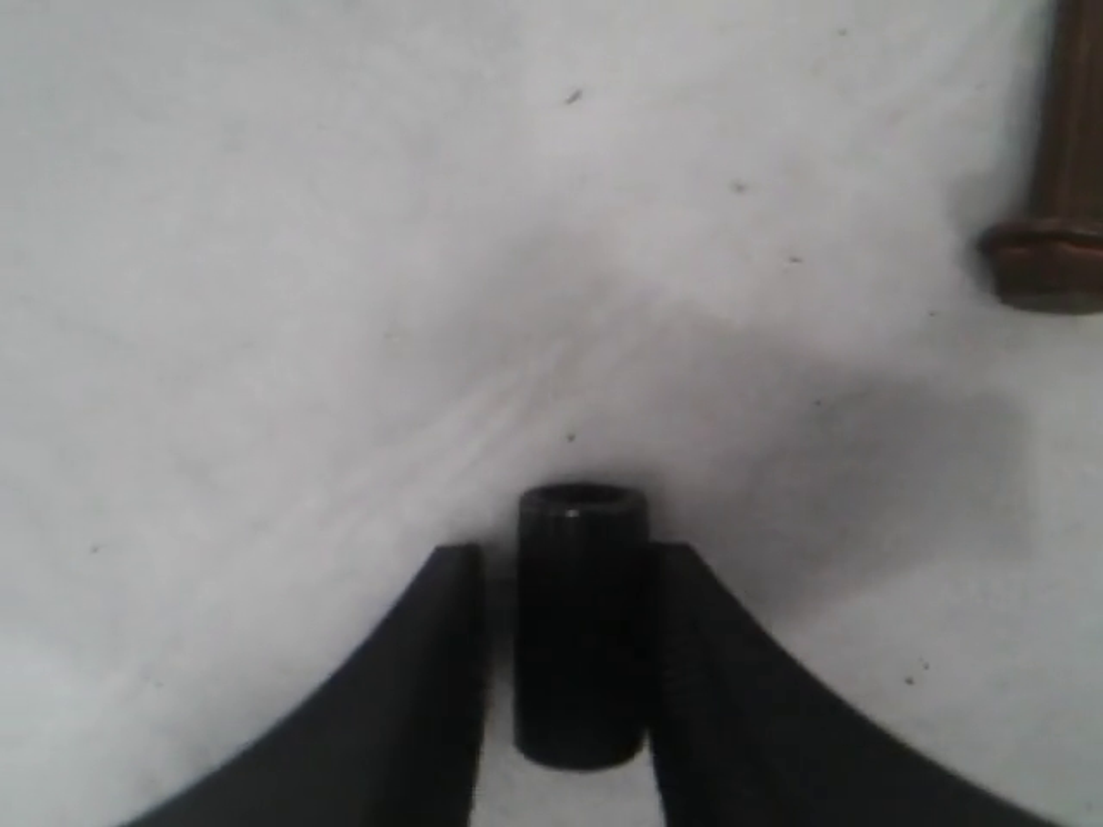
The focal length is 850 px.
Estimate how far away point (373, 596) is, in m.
0.125
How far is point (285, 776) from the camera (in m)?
0.066
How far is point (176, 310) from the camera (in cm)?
12.0
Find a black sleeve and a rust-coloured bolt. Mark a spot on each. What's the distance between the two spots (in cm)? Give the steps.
Black sleeve: pixel (583, 621), depth ~ 10.8 cm
Rust-coloured bolt: pixel (1045, 269), depth ~ 11.2 cm
Gap across the image ~ 7.5 cm
Depth gap = 11.2 - 10.8 = 0.4 cm
Total distance = sqrt(gap across the image**2 + depth gap**2) = sqrt(7.5**2 + 0.4**2) = 7.5 cm
